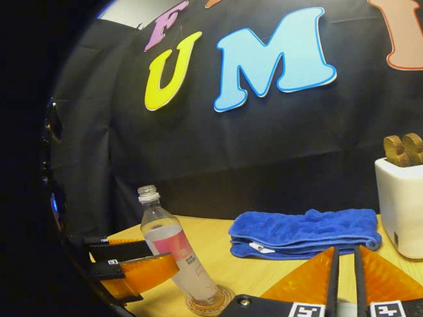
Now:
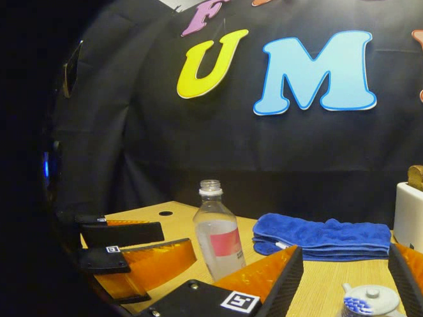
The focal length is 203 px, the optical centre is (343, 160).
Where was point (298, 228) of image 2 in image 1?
[275, 225]
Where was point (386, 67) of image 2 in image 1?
[344, 38]
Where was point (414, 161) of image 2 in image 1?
[390, 132]
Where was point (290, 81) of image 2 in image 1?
[245, 71]
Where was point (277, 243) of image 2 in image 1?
[251, 244]
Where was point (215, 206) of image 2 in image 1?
[157, 211]
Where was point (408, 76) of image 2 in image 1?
[369, 43]
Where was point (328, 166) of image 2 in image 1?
[297, 152]
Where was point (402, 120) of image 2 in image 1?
[371, 90]
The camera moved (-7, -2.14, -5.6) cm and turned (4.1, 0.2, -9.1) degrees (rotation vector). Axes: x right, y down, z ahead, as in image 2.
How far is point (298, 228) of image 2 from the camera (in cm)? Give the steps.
Same point in image 1: (275, 225)
Lens distortion: too large to triangulate
Depth ≈ 46.2 cm
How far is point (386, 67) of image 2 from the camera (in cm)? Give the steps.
Same point in image 1: (344, 38)
Lens distortion: too large to triangulate
Depth ≈ 52.7 cm
